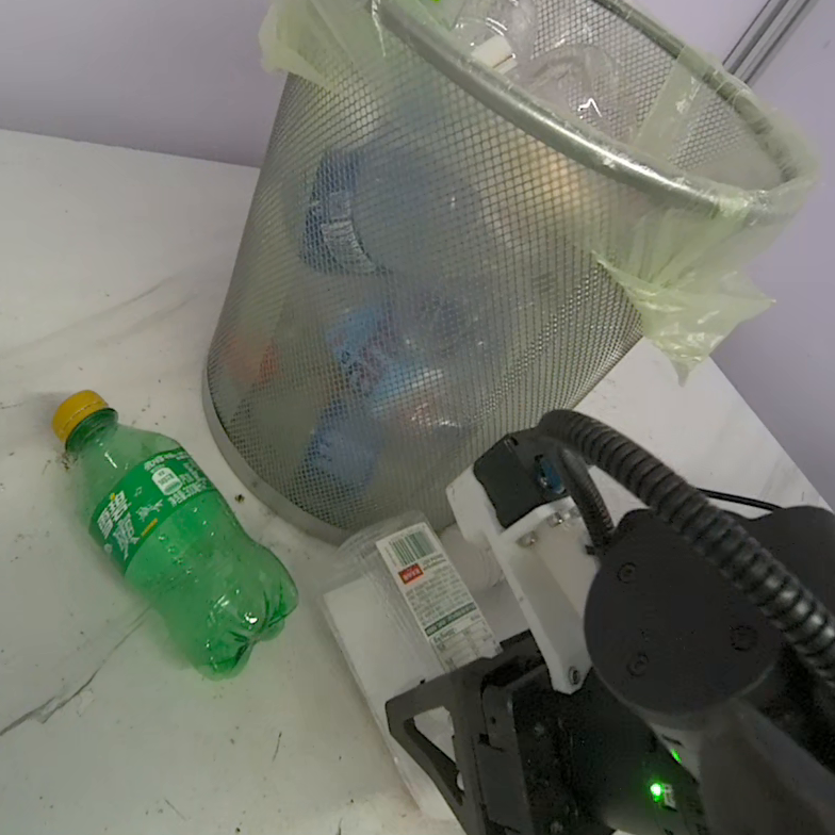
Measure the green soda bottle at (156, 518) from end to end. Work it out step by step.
Physical size ≈ 15.8 cm
Endpoints: (60, 406), (259, 639)
Size in pixels = √((259 − 60)² + (639 − 406)²) = 306 px
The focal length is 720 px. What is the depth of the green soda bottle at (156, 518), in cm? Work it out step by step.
Distance from the camera = focal length × physical size ÷ size in pixels = 720 × 15.8 ÷ 306 = 37.2 cm
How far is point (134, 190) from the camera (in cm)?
60.5
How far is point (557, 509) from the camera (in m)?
0.280
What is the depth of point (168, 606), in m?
0.343
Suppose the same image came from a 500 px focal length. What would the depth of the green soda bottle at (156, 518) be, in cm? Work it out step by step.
Distance from the camera = focal length × physical size ÷ size in pixels = 500 × 15.8 ÷ 306 = 25.8 cm
